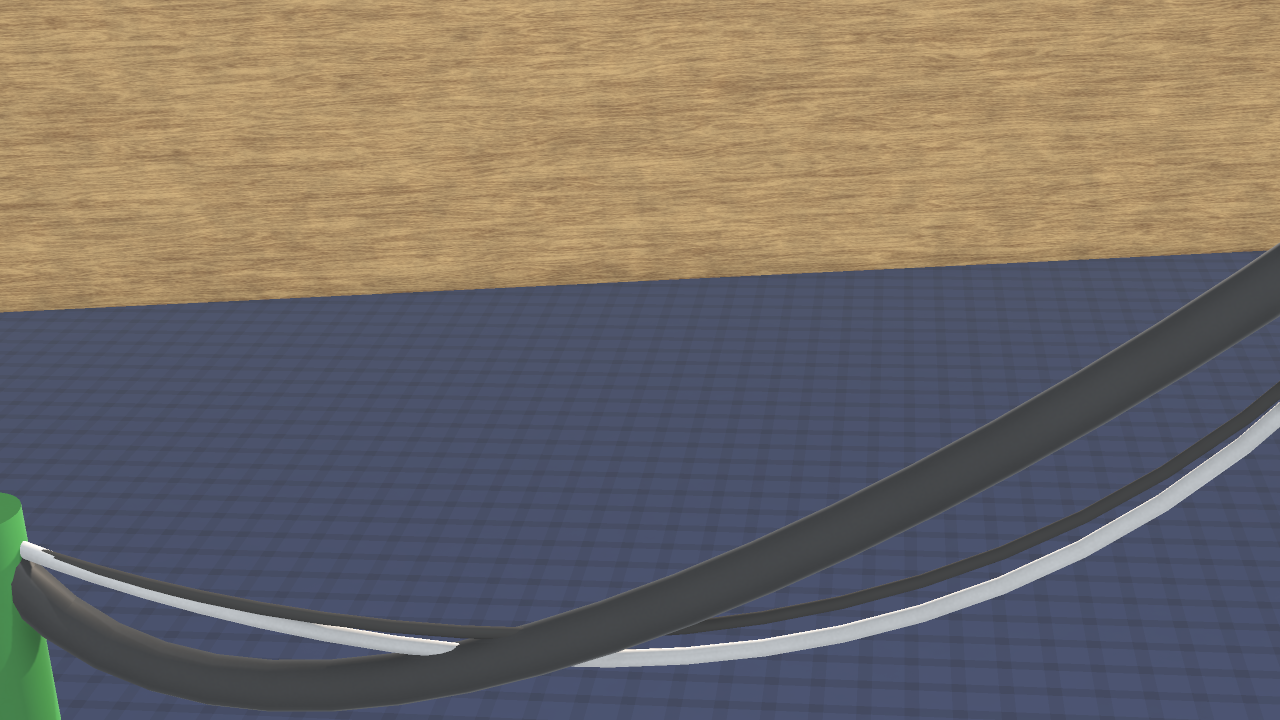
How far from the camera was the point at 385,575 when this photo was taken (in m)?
2.48

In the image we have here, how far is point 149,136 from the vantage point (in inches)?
133.62

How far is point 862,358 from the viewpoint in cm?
312.8

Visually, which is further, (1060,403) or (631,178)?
(631,178)

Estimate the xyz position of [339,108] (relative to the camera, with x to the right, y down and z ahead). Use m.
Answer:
(-0.558, -0.467, 3.387)

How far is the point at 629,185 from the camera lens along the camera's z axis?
136.36 inches

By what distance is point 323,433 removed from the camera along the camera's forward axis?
2923 millimetres

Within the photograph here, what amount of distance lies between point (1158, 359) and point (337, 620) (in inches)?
7.71

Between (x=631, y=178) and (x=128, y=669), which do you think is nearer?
(x=128, y=669)

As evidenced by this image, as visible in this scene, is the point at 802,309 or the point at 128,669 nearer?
the point at 128,669

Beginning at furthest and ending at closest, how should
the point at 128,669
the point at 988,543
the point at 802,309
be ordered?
the point at 802,309 → the point at 988,543 → the point at 128,669

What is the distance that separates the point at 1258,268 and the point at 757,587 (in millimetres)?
127

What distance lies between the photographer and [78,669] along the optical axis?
2281 mm

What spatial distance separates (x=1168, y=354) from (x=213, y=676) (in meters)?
0.23

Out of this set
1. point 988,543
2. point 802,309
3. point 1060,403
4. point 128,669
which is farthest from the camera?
point 802,309

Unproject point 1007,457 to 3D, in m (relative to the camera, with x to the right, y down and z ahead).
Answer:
(0.079, 0.021, 0.391)

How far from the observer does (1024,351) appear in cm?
312.9

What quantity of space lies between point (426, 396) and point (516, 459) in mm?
309

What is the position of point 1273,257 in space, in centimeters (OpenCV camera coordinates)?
(13.0, -2.1, 37.3)

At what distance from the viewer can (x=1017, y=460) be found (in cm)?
39.1

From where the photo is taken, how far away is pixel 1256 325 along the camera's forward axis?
375 millimetres

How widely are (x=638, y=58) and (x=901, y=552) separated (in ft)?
4.14

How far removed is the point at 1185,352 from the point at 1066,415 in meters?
0.03
